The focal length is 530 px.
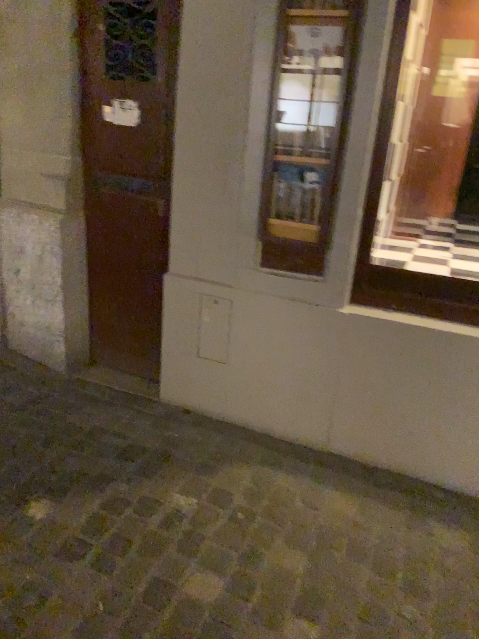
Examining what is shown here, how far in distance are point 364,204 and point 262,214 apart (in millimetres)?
383

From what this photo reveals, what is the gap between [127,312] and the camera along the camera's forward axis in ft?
8.55

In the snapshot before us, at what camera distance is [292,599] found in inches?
60.8

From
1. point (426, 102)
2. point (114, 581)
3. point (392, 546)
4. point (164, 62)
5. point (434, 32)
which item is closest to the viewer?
point (114, 581)

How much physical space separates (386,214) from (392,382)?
94 centimetres

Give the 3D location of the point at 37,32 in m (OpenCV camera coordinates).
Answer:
(-0.87, -1.21, 2.30)

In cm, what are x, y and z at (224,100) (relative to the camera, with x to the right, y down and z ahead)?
(-5, -79, 198)

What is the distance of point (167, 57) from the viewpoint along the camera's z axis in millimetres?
2139

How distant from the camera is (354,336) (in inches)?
80.0

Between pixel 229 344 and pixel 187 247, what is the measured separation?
45cm

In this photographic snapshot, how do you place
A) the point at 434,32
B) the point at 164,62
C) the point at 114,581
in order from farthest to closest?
1. the point at 434,32
2. the point at 164,62
3. the point at 114,581

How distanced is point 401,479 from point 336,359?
55cm

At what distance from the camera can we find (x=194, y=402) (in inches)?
94.1

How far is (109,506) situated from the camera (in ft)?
5.96

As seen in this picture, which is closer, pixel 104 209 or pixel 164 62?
pixel 164 62

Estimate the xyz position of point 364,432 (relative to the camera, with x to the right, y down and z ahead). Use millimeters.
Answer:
(507, 481, 2137)

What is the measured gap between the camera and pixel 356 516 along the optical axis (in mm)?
1882

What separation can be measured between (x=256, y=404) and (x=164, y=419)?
421 millimetres

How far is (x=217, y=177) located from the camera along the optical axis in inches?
81.8

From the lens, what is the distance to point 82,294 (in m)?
2.66

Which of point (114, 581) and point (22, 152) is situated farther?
point (22, 152)

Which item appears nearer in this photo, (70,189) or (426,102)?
(426,102)

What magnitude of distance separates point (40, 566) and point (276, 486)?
0.85 m
